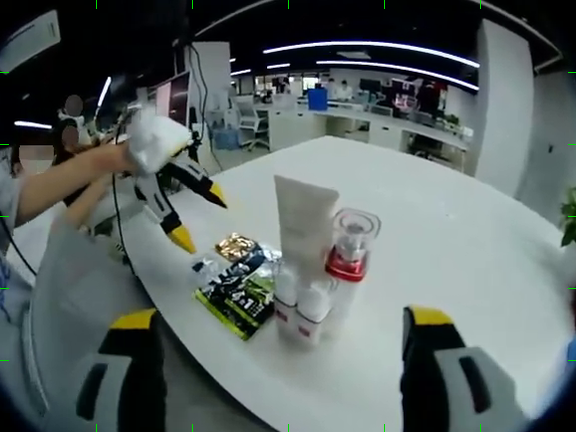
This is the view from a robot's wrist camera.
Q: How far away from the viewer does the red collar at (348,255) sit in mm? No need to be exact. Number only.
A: 170
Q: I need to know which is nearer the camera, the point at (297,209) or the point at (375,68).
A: point at (297,209)
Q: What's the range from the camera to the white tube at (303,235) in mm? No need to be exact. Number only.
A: 187
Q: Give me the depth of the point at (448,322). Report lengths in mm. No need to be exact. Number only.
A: 71
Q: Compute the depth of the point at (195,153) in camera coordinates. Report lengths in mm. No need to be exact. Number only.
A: 767
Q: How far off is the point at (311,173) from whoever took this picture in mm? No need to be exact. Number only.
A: 675
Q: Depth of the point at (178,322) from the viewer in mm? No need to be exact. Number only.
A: 240
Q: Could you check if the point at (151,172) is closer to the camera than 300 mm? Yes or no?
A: Yes
